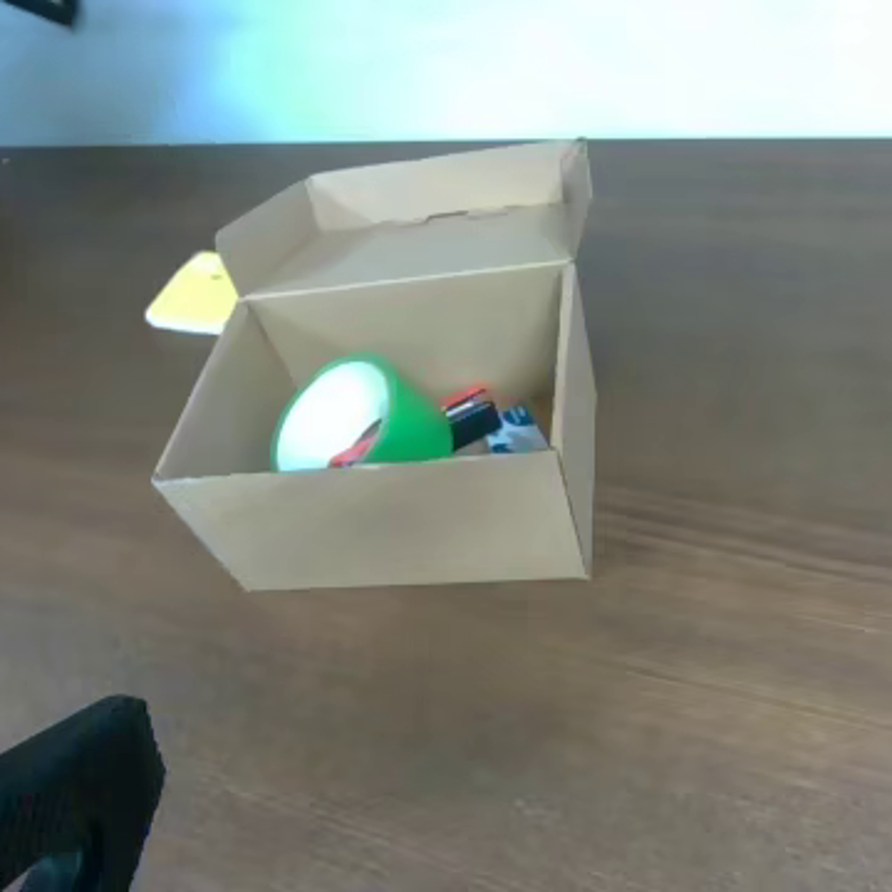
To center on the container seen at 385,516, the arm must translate left.
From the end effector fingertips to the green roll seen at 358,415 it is 33.8 centimeters.
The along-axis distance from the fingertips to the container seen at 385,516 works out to 25.5 centimeters.
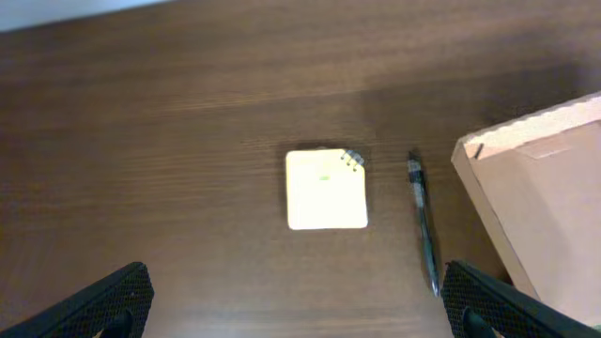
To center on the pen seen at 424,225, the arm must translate right.
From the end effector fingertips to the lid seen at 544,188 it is 23.2 centimeters.
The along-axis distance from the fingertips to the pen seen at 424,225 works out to 18.4 centimeters.
